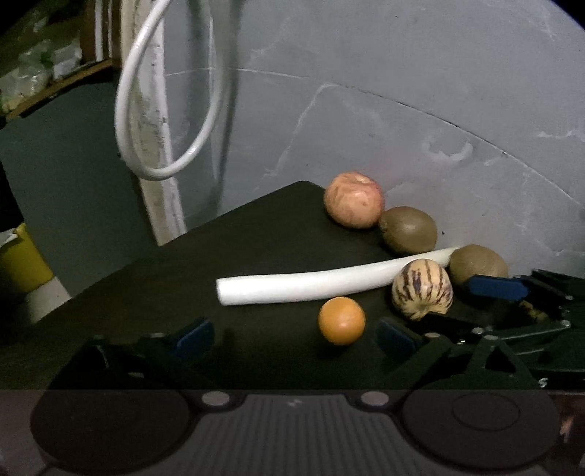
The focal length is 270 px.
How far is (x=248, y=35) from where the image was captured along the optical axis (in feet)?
1.024

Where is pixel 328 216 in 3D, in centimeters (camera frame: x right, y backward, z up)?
(3.7, -31.6, 4.1)

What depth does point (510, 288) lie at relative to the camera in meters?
0.167

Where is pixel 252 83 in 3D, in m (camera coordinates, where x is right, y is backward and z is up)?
(-0.069, -0.358, 0.258)

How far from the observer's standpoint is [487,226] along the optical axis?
0.765 ft

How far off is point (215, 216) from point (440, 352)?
59.9cm

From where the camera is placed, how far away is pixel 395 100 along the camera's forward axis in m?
0.242

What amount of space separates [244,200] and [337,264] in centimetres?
32.0

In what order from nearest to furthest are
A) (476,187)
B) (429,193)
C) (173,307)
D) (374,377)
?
(374,377) → (173,307) → (476,187) → (429,193)

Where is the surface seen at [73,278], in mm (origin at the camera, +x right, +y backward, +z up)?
(-808, -734, -96)

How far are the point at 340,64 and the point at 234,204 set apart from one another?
36.5 cm

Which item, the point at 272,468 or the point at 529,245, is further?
the point at 529,245

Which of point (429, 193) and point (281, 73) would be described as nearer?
point (429, 193)

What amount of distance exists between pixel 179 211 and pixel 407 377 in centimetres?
56.4

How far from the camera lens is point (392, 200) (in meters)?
0.304

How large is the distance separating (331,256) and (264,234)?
0.072 meters

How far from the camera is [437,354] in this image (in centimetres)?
8.2

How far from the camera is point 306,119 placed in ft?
1.087

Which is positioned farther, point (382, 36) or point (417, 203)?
point (417, 203)

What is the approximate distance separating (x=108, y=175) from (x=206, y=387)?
2.860ft

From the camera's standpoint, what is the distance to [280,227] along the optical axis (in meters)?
0.291

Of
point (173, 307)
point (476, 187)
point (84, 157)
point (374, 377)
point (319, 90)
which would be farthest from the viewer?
point (84, 157)

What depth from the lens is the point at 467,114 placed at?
19.7cm
